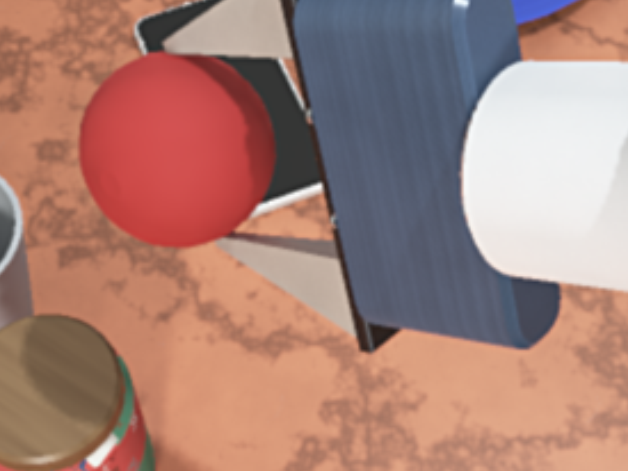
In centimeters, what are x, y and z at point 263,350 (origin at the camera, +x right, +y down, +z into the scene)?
(-2.6, 5.9, 68.9)

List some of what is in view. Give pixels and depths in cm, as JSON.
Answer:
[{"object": "jar", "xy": [58, 430], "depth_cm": 54.7}]

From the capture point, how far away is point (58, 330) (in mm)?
569

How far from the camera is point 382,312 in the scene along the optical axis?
0.401 metres

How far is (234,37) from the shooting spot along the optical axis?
1.332 ft

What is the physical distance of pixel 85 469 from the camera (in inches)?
22.00

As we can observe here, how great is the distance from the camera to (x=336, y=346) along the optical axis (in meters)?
0.690

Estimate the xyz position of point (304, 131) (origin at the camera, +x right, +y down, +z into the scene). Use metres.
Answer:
(-0.005, -0.059, 0.746)

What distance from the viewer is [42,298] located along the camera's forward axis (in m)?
0.706

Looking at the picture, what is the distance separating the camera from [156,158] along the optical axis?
0.414 m

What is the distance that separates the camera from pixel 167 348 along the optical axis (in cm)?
69.1
